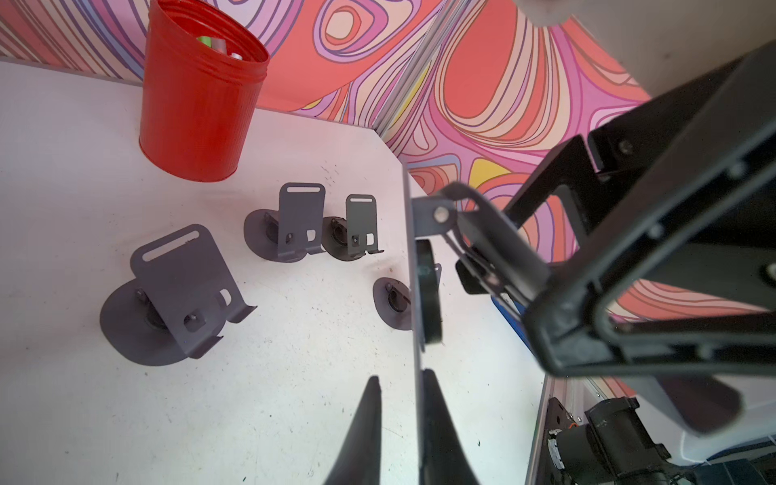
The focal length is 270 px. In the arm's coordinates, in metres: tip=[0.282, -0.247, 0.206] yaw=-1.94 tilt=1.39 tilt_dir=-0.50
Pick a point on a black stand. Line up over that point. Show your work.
Black stand: pixel (165, 314)
Where the gripper would land: (389, 391)
Gap right in the picture ≈ -0.097 m
Gap up in the picture ≈ 0.075 m
Picture right, in the arm's axes = (cos(yaw), sin(yaw)) = (cos(-1.94), sin(-1.94)) = (-0.361, -0.933)
Picture up, in the arm's axes = (-sin(yaw), cos(yaw)) = (0.933, -0.361)
Move = gap right · picture right + gap up · picture up = -0.097 · (-0.361, -0.933) + 0.075 · (0.933, -0.361) = (0.105, 0.063) m
Target = tip + move = (0.282, -0.247) + (0.105, 0.063) = (0.387, -0.184) m
Distance to move = √(0.105² + 0.063²) = 0.122 m
Lined up already (within 0.02 m)? 0.122 ≥ 0.02, so no
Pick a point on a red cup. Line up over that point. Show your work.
Red cup: pixel (200, 86)
Where the gripper would land: (389, 391)
Gap right in the picture ≈ -0.177 m
Gap up in the picture ≈ 0.258 m
Picture right, in the arm's axes = (cos(yaw), sin(yaw)) = (cos(-1.94), sin(-1.94)) = (-0.361, -0.933)
Picture up, in the arm's axes = (-sin(yaw), cos(yaw)) = (0.933, -0.361)
Move = gap right · picture right + gap up · picture up = -0.177 · (-0.361, -0.933) + 0.258 · (0.933, -0.361) = (0.305, 0.072) m
Target = tip + move = (0.282, -0.247) + (0.305, 0.072) = (0.587, -0.175) m
Distance to move = √(0.305² + 0.072²) = 0.313 m
Lined up already (within 0.02 m)? 0.313 ≥ 0.02, so no
